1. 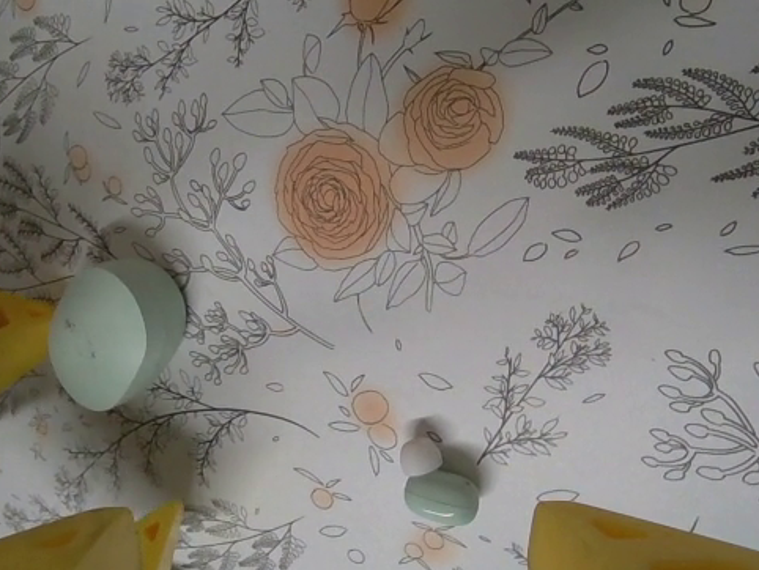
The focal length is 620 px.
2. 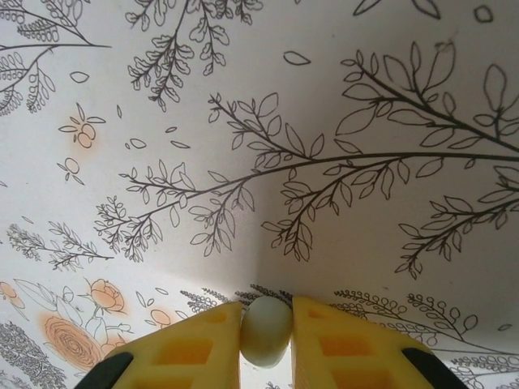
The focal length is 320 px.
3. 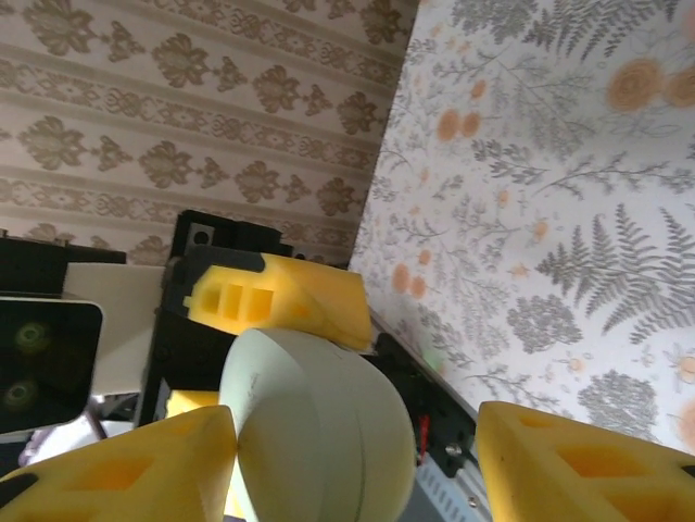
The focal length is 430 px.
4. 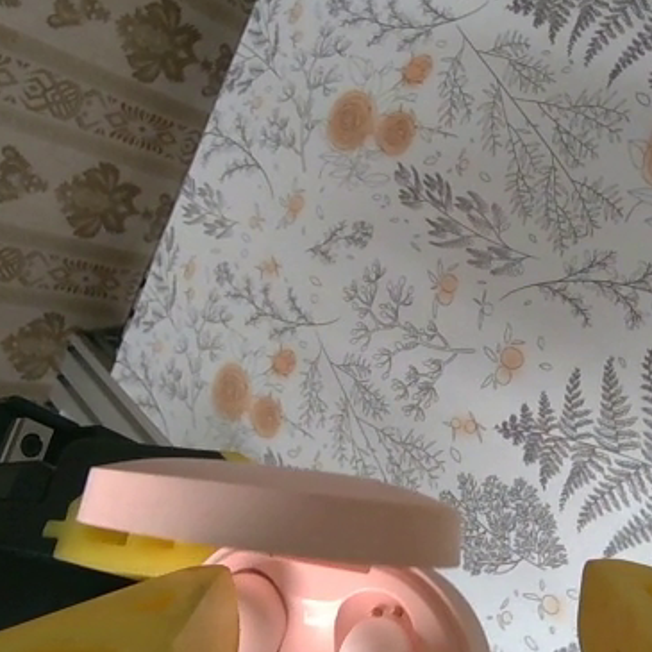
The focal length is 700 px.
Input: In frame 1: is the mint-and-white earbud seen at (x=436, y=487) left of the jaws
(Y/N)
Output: N
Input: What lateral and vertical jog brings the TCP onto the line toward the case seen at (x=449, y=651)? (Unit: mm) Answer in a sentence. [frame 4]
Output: Adjust 6 mm to the right and 15 mm down.
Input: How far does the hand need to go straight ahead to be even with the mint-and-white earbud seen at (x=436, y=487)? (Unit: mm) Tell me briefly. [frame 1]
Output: Approx. 66 mm.
